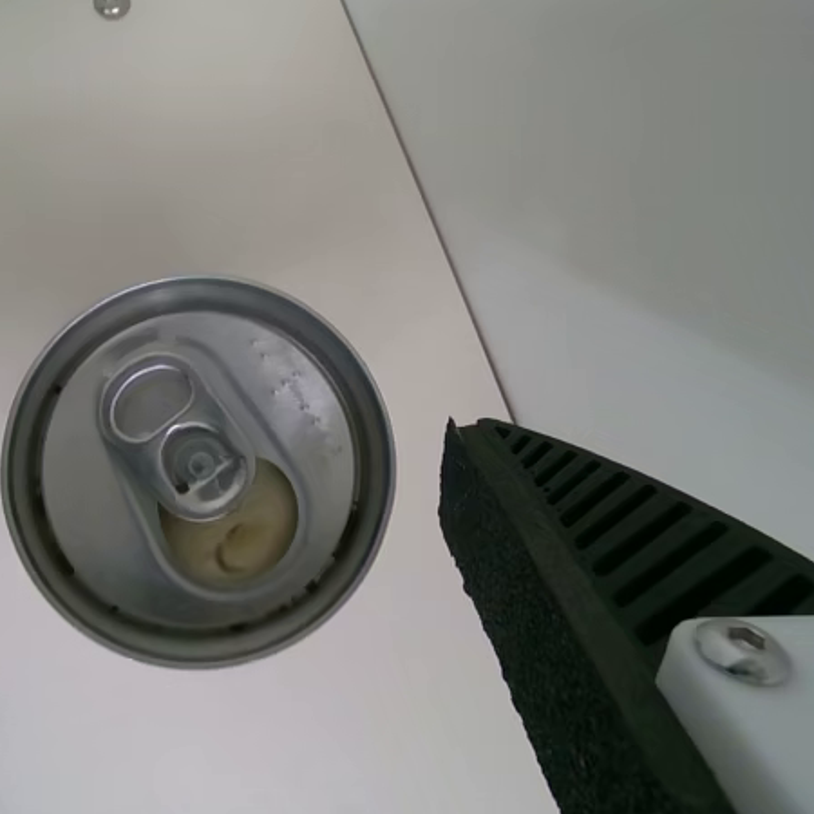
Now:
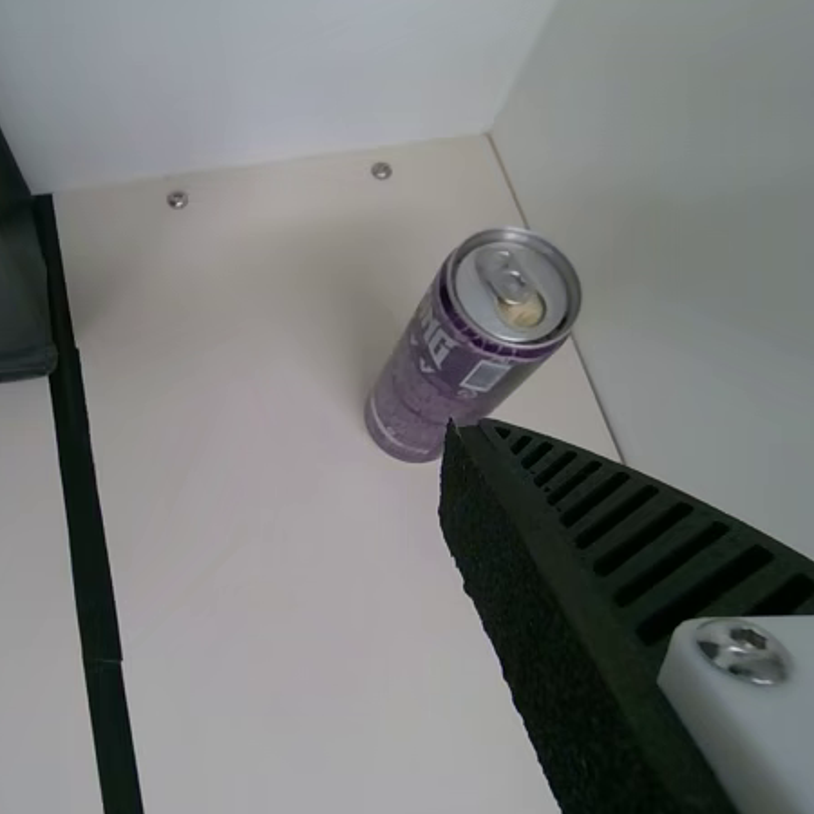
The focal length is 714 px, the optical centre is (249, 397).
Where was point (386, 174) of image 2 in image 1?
[121, 9]
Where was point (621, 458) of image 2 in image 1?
hidden
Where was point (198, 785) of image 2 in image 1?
out of view
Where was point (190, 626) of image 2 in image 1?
out of view
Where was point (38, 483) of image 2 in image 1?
out of view
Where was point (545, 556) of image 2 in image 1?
on the gripper
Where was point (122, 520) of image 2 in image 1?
out of view
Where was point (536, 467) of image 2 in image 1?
on the gripper
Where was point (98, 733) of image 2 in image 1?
out of view
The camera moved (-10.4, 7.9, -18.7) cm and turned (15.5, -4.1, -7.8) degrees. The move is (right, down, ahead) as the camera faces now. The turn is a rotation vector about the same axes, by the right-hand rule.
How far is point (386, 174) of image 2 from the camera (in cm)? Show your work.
Match in image 1: (121, 9)
Lens distortion: small
With the camera's turn undone = (121, 9) rotated by (-15.5, 4.1, 7.8) degrees = (219, 225)
Shift in x = 219 − 386 = -167 px
Pixels from centre = 219 − 249 = -30 px
Depth = (focal length × move right − pixels from centre × move ahead) / shift = (714 × (-10.4) − (-30) × (-18.7)) / (-167) = (-7425.6 − 561) / (-167) = -7986.6 / (-167) = 47.8 cm
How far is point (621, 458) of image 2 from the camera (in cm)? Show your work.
Match in image 1: hidden, so can't triangulate
Depth ≈ 41.5 cm
